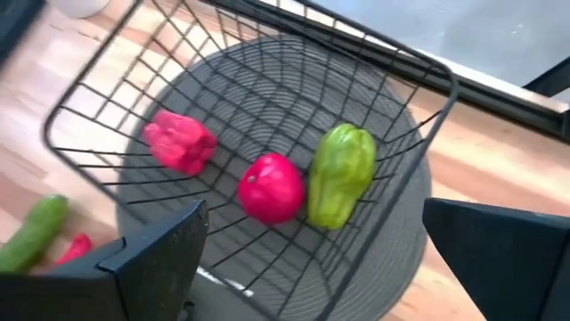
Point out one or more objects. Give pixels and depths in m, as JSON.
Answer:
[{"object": "red pepper", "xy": [181, 143], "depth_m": 0.303}, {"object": "green pepper", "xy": [341, 174], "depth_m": 0.268}, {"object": "red apple", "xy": [271, 188], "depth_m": 0.274}]

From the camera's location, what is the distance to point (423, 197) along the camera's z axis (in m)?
0.318

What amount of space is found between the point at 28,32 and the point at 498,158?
673 millimetres

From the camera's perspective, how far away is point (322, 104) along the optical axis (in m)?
0.355

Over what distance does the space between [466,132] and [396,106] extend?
83mm

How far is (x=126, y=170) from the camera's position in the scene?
36.8cm

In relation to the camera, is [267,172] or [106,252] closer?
[106,252]

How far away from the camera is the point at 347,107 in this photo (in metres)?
0.350

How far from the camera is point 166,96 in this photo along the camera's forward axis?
38.2 centimetres

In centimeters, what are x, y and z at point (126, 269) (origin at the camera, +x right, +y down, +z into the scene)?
(-3.5, 2.3, 6.0)

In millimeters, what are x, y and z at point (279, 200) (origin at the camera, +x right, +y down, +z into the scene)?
(-11, 37, 274)

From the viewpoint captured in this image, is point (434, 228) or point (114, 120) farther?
point (114, 120)

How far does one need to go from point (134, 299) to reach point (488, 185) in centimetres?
35.6

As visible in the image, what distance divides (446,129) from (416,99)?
1.95 inches

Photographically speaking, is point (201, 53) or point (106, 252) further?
point (201, 53)

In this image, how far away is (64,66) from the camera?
41.5 centimetres

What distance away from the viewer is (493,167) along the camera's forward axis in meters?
0.318

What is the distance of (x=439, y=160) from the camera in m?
0.326
